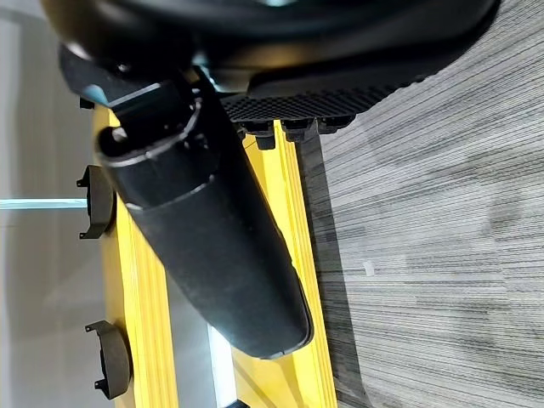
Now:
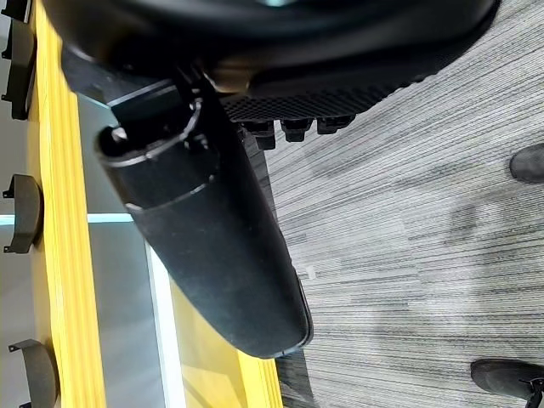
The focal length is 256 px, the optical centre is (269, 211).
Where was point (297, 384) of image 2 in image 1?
[348, 379]
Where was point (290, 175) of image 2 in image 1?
[349, 162]
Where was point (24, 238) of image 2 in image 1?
[99, 226]
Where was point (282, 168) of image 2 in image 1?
[340, 155]
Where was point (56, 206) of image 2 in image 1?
hidden
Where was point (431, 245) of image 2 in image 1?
[524, 249]
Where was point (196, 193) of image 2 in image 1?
on the gripper
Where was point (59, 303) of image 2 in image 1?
[134, 291]
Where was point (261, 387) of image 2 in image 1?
[315, 380]
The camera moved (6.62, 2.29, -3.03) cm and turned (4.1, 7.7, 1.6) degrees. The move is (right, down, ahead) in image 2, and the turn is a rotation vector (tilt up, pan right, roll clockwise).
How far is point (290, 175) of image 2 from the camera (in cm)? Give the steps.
In image 1: (349, 162)
Lens distortion: small
Without the rotation = (349, 162) rotated by (-4.1, -7.7, -1.6) degrees = (311, 180)
Shift in x = 311 - 290 = 21 px
Pixels from centre = 311 - 269 = 42 px
Depth = (focal length * move right - pixels from centre * move ahead) / shift = (256 * 6.62 - 42 * (-3.03)) / 21 = (1694.72 - (-127.26)) / 21 = 1821.98 / 21 = 86.8 cm
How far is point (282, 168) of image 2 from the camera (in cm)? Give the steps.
In image 1: (340, 155)
Lens distortion: small
Without the rotation = (340, 155) rotated by (-4.1, -7.7, -1.6) degrees = (302, 174)
Shift in x = 302 - 282 = 20 px
Pixels from centre = 302 - 269 = 33 px
Depth = (focal length * move right - pixels from centre * move ahead) / shift = (256 * 6.62 - 33 * (-3.03)) / 20 = (1694.72 - (-99.99)) / 20 = 1794.71 / 20 = 89.7 cm
